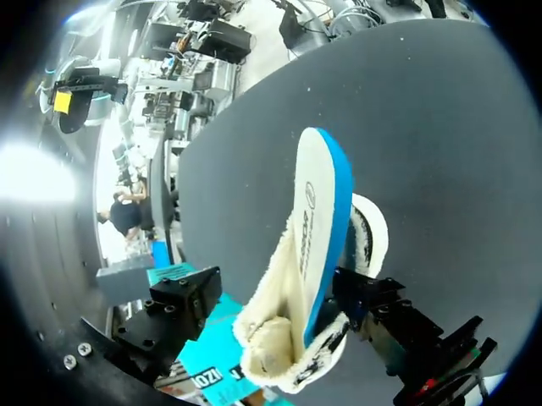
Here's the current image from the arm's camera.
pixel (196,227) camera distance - 45.0cm
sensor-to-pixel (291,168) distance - 19.5cm
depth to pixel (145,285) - 127.9cm
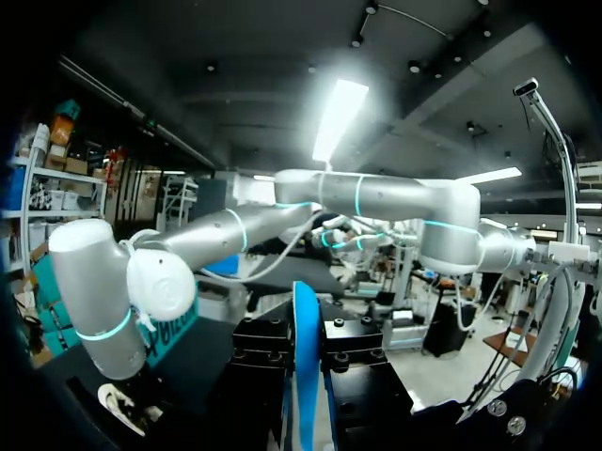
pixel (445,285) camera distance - 174.9cm
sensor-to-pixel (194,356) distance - 44.0cm
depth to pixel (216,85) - 232.5cm
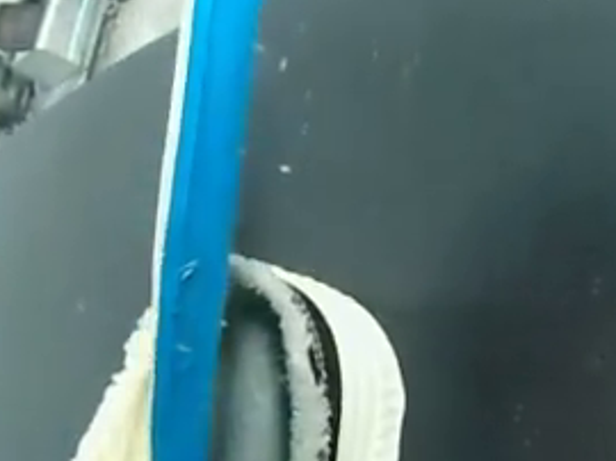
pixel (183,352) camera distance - 6.9cm
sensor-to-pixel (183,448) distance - 7.0cm
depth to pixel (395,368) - 14.2cm
